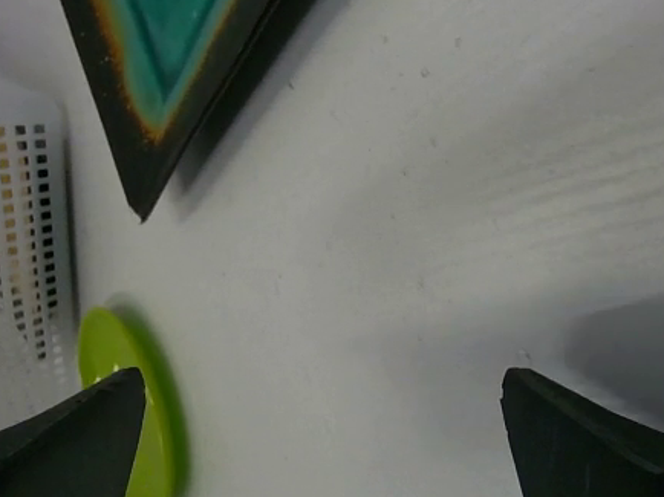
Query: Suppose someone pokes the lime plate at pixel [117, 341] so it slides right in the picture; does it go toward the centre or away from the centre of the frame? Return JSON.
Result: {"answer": "toward the centre"}
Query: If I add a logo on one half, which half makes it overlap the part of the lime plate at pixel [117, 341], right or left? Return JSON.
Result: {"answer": "left"}
